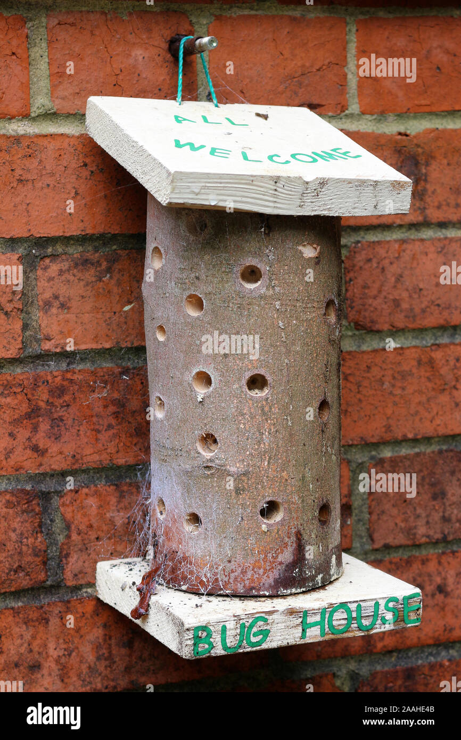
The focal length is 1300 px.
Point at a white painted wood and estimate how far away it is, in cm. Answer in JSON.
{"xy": [240, 610], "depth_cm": 75.5}
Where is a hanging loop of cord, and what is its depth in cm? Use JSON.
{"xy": [180, 73], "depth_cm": 84.0}
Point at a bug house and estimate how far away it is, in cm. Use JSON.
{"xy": [246, 377], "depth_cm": 76.5}
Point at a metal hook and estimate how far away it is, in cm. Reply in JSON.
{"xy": [191, 44], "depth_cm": 83.1}
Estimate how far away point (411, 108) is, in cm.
91.8
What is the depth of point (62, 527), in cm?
86.6
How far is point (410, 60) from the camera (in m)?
0.915
